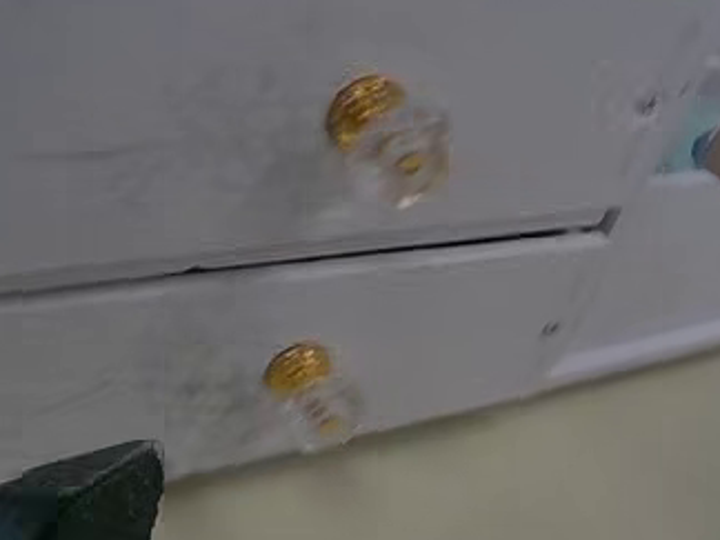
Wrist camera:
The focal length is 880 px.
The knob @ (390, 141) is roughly 2 centimeters across.
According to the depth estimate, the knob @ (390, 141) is 14 centimeters from the camera.
